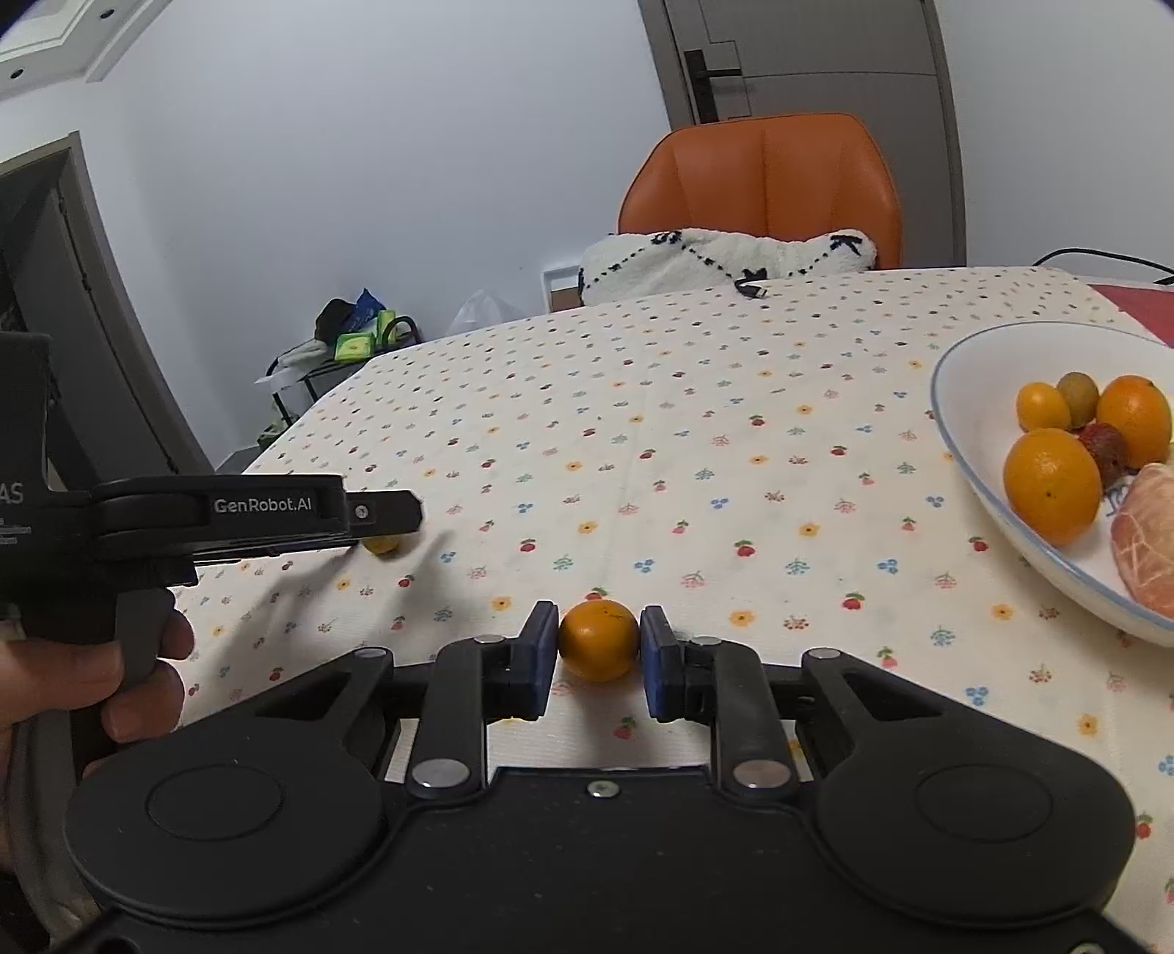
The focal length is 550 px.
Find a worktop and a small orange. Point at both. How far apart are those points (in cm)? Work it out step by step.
Worktop: pixel (734, 412), depth ≈ 26.8 cm
Small orange: pixel (598, 638), depth ≈ 12.9 cm
Gap across the image ≈ 9.9 cm
Depth gap = 26.8 − 12.9 = 13.9 cm
Straight-line distance = √(gap across the image² + depth gap²) = √(9.9² + 13.9²) = 17.1 cm
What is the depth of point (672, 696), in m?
0.10
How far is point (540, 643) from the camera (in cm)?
11.1
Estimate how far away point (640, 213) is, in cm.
82.6
